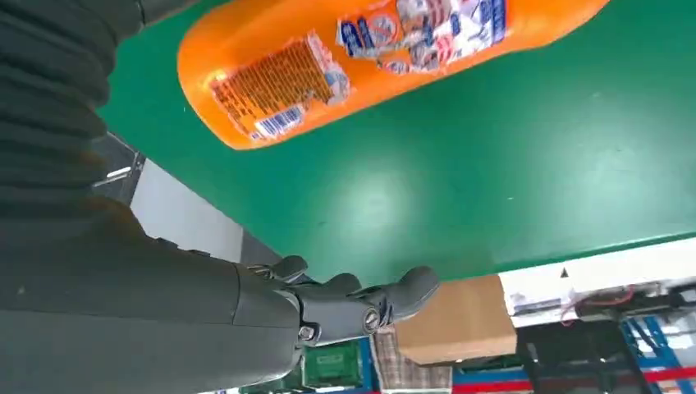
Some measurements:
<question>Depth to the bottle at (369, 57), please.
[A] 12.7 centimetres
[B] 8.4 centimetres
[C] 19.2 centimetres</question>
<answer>C</answer>
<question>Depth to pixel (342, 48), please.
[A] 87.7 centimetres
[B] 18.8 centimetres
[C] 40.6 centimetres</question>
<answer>B</answer>
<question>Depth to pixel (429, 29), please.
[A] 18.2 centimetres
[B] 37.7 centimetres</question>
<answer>A</answer>
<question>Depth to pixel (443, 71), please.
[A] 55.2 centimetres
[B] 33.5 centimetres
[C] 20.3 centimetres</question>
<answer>C</answer>
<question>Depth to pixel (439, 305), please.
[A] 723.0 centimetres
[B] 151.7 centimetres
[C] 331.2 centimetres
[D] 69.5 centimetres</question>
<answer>D</answer>
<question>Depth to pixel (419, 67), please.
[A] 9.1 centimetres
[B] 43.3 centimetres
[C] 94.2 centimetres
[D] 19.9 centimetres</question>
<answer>D</answer>
